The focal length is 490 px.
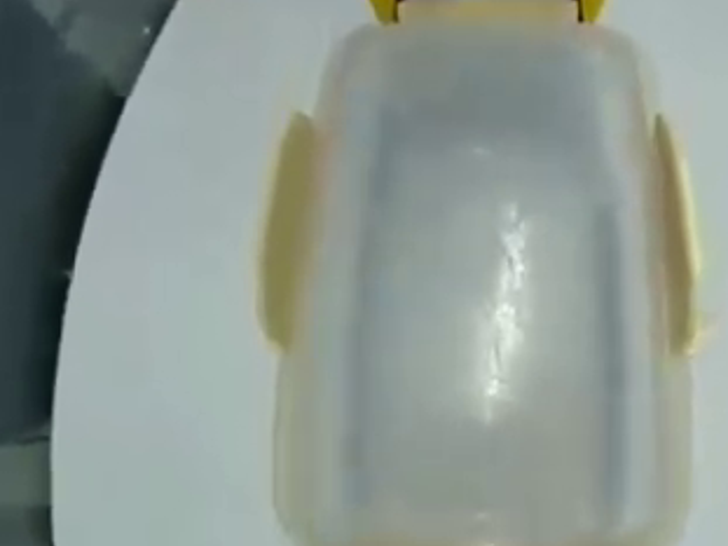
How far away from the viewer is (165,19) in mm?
354

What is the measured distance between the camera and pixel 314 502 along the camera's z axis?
0.182 metres

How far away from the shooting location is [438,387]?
18.0 cm

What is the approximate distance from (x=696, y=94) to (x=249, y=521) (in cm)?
30.2

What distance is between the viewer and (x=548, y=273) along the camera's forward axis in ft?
0.613

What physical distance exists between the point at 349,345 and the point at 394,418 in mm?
34

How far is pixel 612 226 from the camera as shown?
191 mm

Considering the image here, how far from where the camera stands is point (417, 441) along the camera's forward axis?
0.576 ft

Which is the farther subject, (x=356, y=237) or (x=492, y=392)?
(x=356, y=237)

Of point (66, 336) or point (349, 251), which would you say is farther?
point (66, 336)

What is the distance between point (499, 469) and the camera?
0.165 m

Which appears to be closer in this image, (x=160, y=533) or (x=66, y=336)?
(x=160, y=533)

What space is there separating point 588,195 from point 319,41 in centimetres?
18.0

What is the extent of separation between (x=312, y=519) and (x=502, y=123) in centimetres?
19.4

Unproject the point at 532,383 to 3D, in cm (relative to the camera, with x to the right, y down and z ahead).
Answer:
(6.2, 4.0, 17.3)

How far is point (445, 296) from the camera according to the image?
0.195 metres

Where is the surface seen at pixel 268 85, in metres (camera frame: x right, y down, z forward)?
(-0.058, -0.109, 0.270)

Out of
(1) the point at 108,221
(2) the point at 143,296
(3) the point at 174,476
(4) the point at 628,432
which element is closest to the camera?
(4) the point at 628,432

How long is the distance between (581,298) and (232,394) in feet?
0.501

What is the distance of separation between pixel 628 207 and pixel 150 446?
244 millimetres

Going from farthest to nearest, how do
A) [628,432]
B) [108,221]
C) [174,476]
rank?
[108,221]
[174,476]
[628,432]

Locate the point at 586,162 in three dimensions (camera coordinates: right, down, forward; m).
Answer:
(0.097, -0.053, 0.205)

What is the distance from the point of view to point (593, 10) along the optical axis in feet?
0.469
